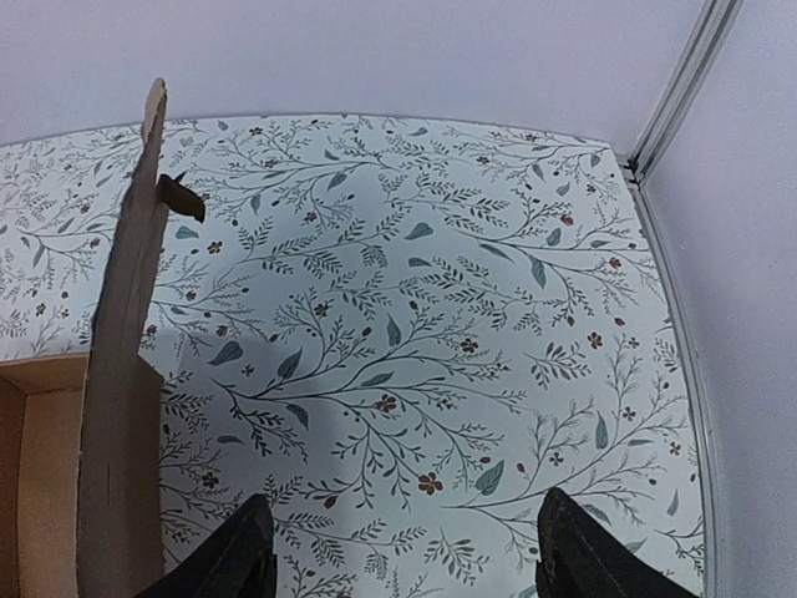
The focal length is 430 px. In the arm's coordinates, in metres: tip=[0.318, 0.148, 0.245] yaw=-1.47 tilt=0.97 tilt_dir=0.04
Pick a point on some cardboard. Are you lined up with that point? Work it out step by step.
Cardboard: at (67, 411)
Going straight down, the gripper lands at: (380, 521)
Error right in the picture ≈ -0.307 m
Error up in the picture ≈ 0.068 m
Picture right, in the arm's axes = (cos(yaw), sin(yaw)) = (cos(-1.47), sin(-1.47)) = (0.101, -0.995)
Picture up, in the arm's axes = (-sin(yaw), cos(yaw)) = (0.995, 0.101)
Move = error right × picture right + error up × picture up = -0.307 × (0.101, -0.995) + 0.068 × (0.995, 0.101) = (0.037, 0.312) m
Goal = tip + move = (0.318, 0.148) + (0.037, 0.312) = (0.355, 0.460) m
Length of the move = √(0.037² + 0.312²) = 0.314 m
Lined up (within 0.02 m)? 0.314 ≥ 0.02, so no
